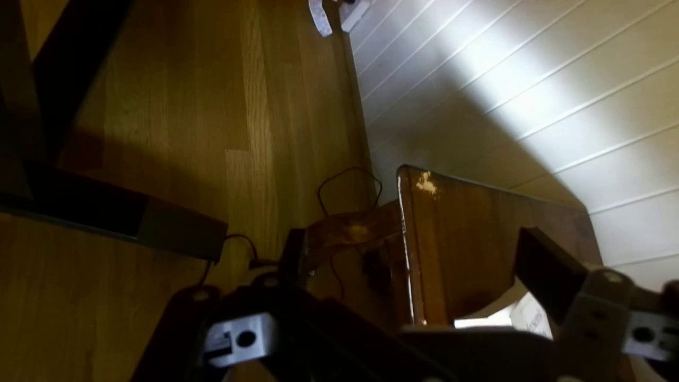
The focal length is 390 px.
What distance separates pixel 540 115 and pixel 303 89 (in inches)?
23.56

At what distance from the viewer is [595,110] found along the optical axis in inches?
23.42

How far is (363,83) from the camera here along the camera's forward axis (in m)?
1.12

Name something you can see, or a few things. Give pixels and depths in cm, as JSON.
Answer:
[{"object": "book", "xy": [532, 318], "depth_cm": 34.6}, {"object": "small wooden table", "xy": [467, 227], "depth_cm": 41.9}]

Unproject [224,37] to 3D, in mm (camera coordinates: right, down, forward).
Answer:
(-294, -389, 968)

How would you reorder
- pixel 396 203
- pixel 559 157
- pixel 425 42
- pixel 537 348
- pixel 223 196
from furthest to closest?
1. pixel 425 42
2. pixel 223 196
3. pixel 559 157
4. pixel 396 203
5. pixel 537 348

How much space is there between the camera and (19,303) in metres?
0.61

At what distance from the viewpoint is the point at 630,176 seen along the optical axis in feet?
1.81

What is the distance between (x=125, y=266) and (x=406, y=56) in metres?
0.78

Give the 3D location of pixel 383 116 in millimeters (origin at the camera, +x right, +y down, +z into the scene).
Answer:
(109, -203, 1027)

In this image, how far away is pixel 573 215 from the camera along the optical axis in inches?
21.77

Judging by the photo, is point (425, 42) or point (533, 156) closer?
point (533, 156)

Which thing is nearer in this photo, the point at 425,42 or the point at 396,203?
the point at 396,203

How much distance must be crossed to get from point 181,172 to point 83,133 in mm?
183

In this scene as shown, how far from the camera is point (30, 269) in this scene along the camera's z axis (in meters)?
0.63

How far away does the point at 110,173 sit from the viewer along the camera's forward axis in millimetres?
731

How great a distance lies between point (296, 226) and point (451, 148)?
0.39 meters

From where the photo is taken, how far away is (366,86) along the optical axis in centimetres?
110.1
